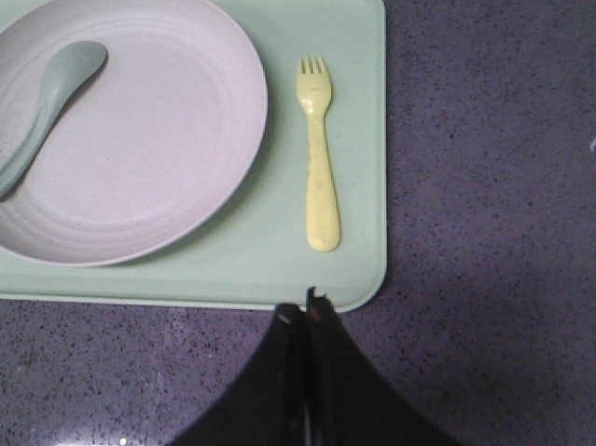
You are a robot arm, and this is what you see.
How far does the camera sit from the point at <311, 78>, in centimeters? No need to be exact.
34 centimeters

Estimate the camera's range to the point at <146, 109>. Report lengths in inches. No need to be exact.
14 inches

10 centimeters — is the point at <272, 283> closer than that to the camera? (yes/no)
No

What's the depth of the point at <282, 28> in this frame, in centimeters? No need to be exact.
37 centimeters

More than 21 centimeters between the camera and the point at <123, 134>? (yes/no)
Yes

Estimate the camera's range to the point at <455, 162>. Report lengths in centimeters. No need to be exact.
33 centimeters

